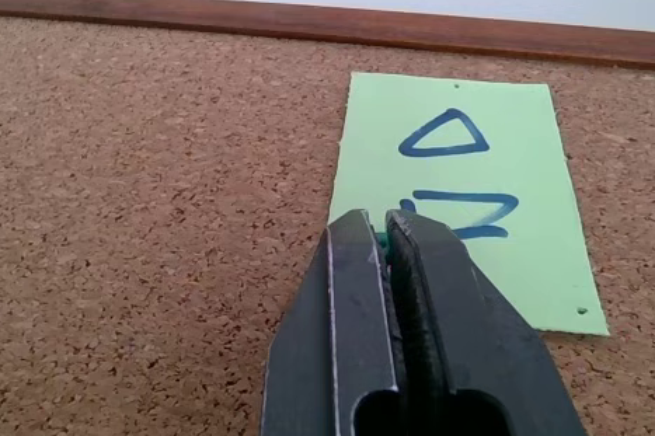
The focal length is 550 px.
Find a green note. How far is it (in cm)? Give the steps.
Location: (480, 170)
Edges: (334, 194), (577, 210)
Size in pixels = √((577 - 334)² + (210 - 194)²) = 244 px
Physical size ≈ 5.8 cm
Distance = focal length × physical size / size in pixels = 550 × 5.8 / 244 = 13.1 cm
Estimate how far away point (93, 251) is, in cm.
12.5
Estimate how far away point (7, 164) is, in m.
0.147
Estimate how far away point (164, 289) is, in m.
0.117
